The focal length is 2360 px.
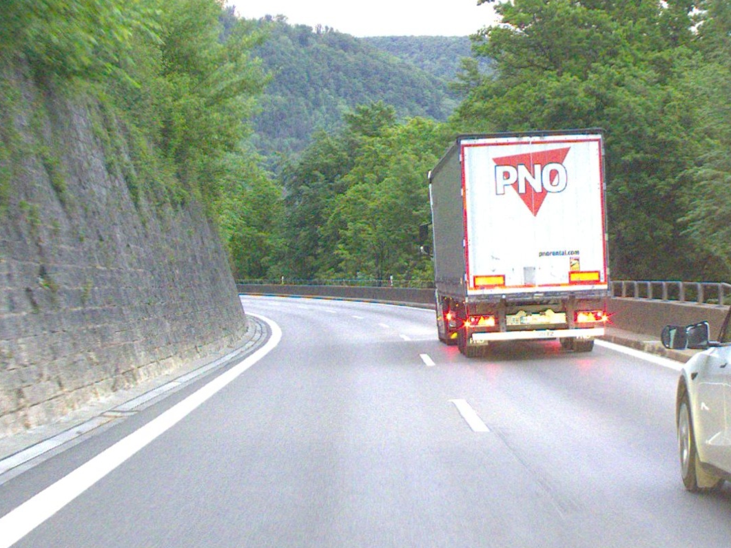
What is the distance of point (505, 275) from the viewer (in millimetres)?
40594

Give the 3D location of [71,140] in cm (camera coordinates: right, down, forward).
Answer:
(-423, -190, 3406)

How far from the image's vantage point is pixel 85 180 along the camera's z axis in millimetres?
33151

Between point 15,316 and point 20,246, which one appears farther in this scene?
point 20,246

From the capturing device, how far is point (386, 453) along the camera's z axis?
20.9 metres

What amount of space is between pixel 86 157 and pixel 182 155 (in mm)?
18986

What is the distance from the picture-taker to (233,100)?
60.8 m

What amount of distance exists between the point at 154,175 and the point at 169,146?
4968 mm

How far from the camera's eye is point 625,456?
20761mm

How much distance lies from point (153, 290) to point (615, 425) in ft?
55.6

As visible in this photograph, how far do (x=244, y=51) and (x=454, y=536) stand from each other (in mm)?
46304

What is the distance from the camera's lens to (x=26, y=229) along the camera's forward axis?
27.4 m

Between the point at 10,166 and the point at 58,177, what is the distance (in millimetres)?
4032

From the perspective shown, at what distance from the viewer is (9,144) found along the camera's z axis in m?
27.4

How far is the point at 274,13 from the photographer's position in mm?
60455

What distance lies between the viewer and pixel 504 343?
4277cm

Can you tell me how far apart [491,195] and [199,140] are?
15914 mm

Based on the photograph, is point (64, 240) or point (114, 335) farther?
point (114, 335)

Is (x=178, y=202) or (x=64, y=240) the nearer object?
(x=64, y=240)

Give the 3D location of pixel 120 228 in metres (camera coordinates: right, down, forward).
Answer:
(-3.89, -0.72, 37.67)

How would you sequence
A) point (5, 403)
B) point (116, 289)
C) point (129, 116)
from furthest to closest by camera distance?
point (129, 116), point (116, 289), point (5, 403)

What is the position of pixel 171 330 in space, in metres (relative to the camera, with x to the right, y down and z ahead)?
(-3.35, 0.97, 40.78)

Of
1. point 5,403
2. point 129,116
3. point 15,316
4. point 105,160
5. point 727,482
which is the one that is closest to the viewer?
point 727,482
